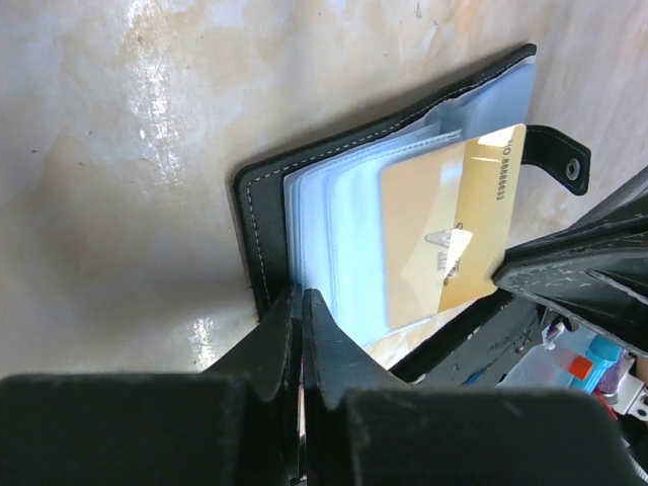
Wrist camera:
estimated depth of the spot at pixel 631,437: 53 inches
farther from viewpoint the spot at pixel 288,38 vs the spot at pixel 580,286: the spot at pixel 580,286
measured distance the spot at pixel 288,38 to the spot at pixel 159,294: 3 inches
est. distance the spot at pixel 70,318 to the spot at pixel 580,286: 8 inches
